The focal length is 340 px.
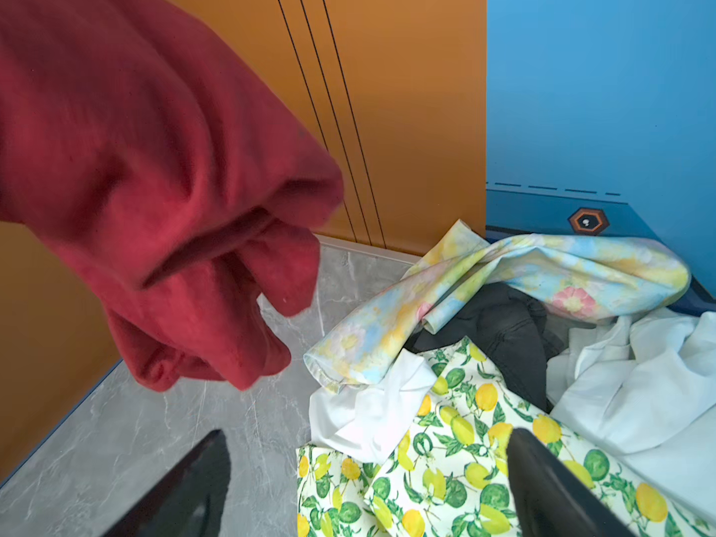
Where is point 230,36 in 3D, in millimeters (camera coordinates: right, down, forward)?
(-204, -349, 530)

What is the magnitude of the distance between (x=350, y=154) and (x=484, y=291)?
0.307m

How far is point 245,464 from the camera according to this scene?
472 millimetres

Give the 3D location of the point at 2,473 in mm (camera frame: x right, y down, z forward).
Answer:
(-605, 328, 606)

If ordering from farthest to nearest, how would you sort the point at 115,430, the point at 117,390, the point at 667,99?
the point at 117,390
the point at 115,430
the point at 667,99

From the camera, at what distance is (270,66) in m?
0.531

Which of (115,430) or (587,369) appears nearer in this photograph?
(587,369)

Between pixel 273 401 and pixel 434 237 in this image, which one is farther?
pixel 434 237

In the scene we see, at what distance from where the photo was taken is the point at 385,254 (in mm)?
662

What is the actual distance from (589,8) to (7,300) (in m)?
0.875

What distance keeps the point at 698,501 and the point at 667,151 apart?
1.002ft

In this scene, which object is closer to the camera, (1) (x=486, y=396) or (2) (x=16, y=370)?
(1) (x=486, y=396)

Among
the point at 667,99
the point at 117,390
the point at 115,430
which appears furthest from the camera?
the point at 117,390

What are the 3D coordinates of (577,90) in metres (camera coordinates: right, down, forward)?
(0.237, -0.180, 0.347)

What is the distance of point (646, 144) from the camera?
34.8 cm

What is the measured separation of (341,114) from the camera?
52.8cm

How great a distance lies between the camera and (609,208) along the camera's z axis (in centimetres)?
41.4

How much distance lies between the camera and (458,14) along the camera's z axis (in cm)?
35.6

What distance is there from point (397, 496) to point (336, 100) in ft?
1.595

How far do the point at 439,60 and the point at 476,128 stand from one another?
0.093 m

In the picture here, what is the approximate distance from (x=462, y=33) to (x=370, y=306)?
13.10 inches

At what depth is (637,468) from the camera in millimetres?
272

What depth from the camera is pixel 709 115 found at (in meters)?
0.307
